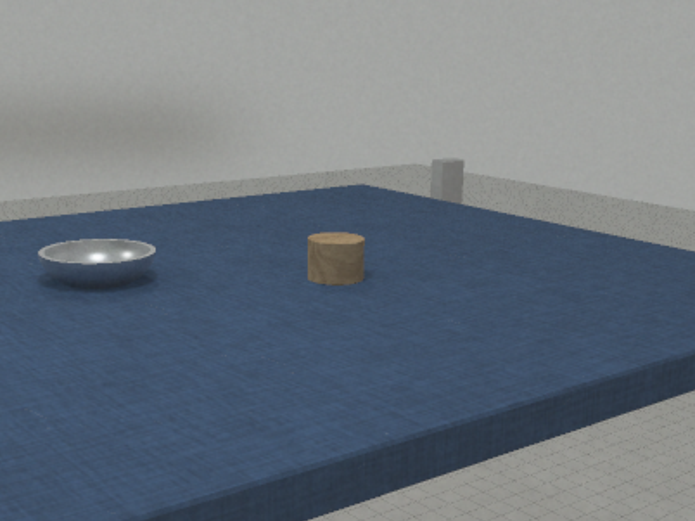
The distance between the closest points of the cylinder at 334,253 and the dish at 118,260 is 12.7cm.
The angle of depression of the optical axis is 13 deg.
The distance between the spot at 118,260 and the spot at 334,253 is 19.1cm.
